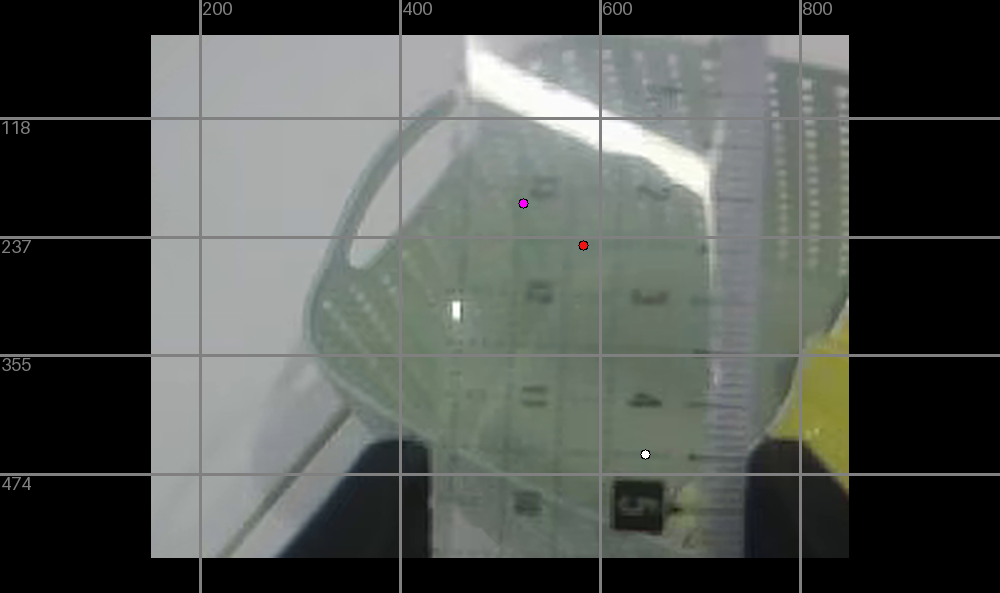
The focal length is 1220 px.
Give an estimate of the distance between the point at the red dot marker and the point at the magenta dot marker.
7mm
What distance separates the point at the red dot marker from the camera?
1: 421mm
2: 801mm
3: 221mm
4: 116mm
4
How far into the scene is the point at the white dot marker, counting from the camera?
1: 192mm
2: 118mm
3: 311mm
2
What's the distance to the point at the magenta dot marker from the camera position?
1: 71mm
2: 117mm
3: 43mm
2
